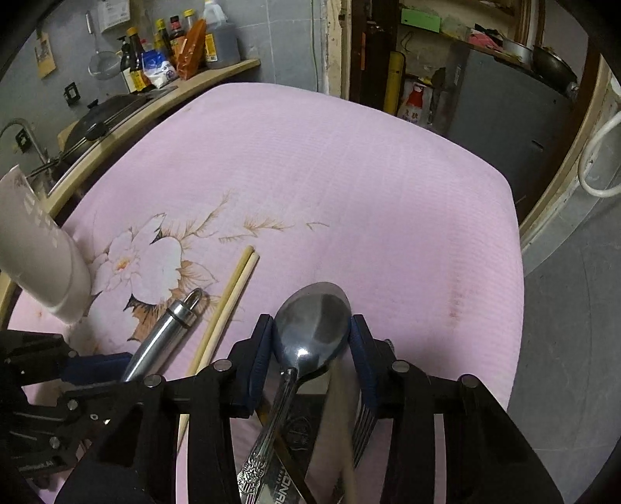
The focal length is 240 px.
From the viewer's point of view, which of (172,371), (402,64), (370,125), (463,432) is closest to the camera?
(463,432)

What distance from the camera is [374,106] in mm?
1190

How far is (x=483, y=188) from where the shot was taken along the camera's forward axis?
0.174 m

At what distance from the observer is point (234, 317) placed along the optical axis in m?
0.127

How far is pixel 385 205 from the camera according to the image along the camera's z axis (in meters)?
0.161

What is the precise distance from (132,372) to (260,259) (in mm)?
108

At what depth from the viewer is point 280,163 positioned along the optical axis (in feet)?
0.613

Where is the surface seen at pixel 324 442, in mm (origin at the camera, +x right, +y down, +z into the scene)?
(8, 88, 89)

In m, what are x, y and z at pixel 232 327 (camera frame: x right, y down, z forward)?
(-0.042, 0.038, 0.124)

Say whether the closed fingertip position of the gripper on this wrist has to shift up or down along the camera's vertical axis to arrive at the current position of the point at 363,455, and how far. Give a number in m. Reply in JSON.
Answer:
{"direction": "down", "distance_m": 0.058}

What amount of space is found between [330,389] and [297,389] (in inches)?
0.61

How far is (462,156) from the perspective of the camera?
0.201 m

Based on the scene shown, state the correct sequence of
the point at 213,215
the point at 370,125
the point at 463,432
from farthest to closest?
the point at 370,125
the point at 213,215
the point at 463,432

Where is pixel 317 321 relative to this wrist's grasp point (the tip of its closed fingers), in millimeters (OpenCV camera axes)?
(4, -6, -16)

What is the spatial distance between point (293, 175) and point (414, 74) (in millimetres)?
1691

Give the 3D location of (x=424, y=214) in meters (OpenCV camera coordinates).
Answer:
(0.084, -0.032, 0.156)

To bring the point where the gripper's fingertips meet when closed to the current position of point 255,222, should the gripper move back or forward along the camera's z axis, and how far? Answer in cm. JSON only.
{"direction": "forward", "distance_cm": 2.9}

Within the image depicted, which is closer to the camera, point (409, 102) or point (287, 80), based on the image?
point (287, 80)

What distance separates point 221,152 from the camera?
20.3cm

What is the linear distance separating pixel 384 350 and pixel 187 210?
166mm

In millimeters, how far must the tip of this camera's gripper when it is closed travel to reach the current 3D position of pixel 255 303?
32

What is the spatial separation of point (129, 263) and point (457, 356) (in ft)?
0.748

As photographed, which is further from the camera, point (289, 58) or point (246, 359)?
point (289, 58)

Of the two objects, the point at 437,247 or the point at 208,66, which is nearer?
the point at 437,247

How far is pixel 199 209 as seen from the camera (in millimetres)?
167

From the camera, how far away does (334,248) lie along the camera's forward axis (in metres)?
0.145

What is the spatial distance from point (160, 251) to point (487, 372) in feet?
0.747
